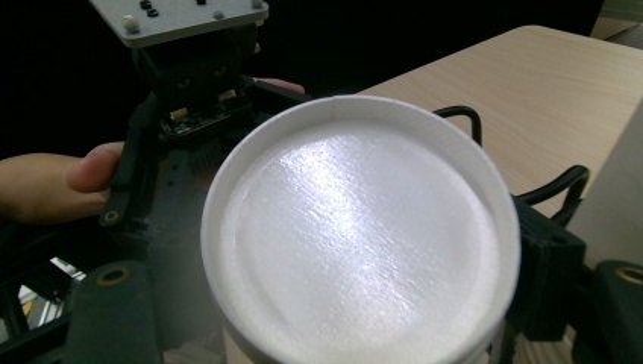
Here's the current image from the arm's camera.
> Give me the depth of point 214,82.
Point 214,82 sits 165 mm from the camera.
> Give me the depth of point 185,173.
Point 185,173 sits 153 mm from the camera.
> Give me the depth of point 317,197.
Point 317,197 sits 82 mm from the camera.
> Give me the depth of point 20,172.
Point 20,172 sits 321 mm from the camera.
> Give me the depth of point 346,225.
Point 346,225 sits 83 mm from the camera.
> Give me the depth of point 481,290.
Point 481,290 sits 74 mm from the camera.
